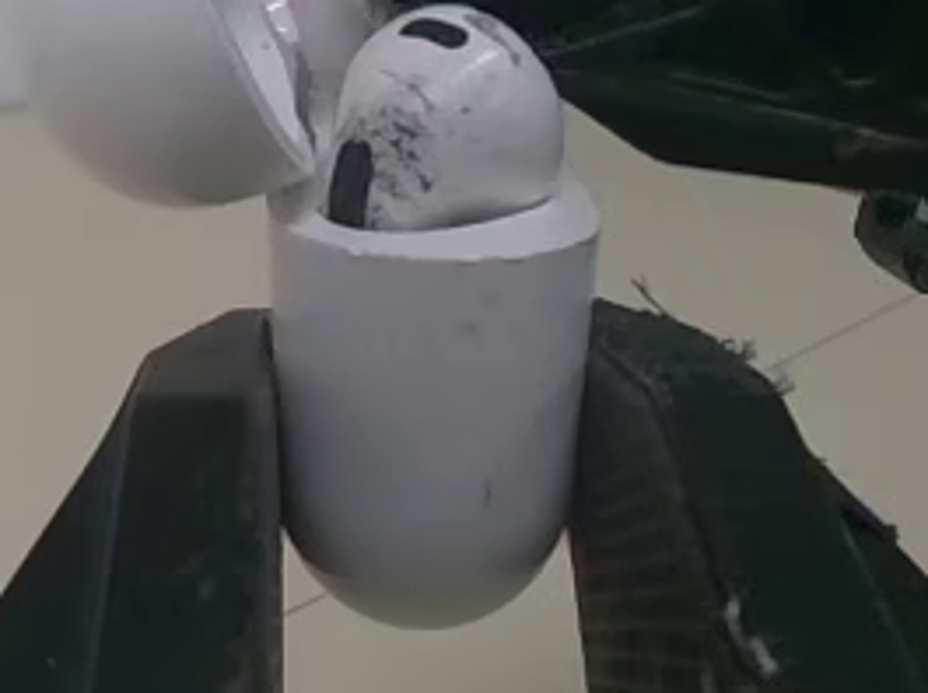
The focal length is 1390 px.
- the earbud near (453, 117) distance from lens (centimetres): 8
